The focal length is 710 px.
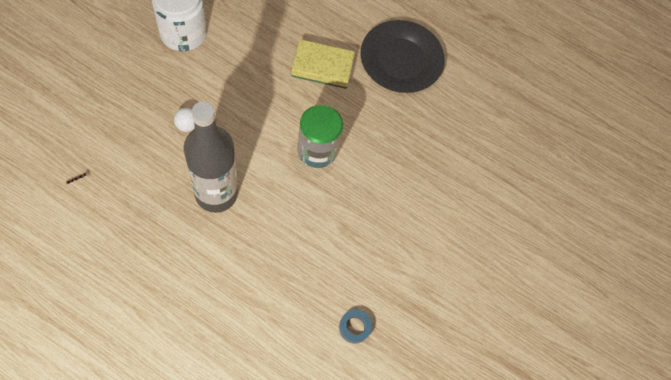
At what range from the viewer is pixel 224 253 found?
1220 mm

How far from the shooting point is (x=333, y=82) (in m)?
1.351

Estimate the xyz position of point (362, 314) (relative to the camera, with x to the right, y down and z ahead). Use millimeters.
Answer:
(44, 207, 1183)

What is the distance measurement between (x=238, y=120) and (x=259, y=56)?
5.66 inches

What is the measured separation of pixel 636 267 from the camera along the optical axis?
1.281m

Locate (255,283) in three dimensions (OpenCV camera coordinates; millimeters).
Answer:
(-134, 158, 1205)

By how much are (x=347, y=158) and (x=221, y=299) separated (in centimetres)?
34.2

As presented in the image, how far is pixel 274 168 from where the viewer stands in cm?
128.8

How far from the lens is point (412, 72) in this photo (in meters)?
1.387

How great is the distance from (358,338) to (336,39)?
1.936 ft

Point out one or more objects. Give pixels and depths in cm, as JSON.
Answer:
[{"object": "plate", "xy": [402, 56], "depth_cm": 139.8}, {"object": "can", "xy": [319, 135], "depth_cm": 119.8}, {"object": "ball", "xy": [184, 119], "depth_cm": 126.3}]

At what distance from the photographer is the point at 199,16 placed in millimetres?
1289

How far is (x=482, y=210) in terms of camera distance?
1295mm

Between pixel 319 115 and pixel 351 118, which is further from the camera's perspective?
pixel 351 118

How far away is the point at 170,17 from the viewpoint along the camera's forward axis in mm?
1265

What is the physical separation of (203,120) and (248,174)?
31.0 centimetres

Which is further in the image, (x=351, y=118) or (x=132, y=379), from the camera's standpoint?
(x=351, y=118)

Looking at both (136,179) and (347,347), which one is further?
(136,179)
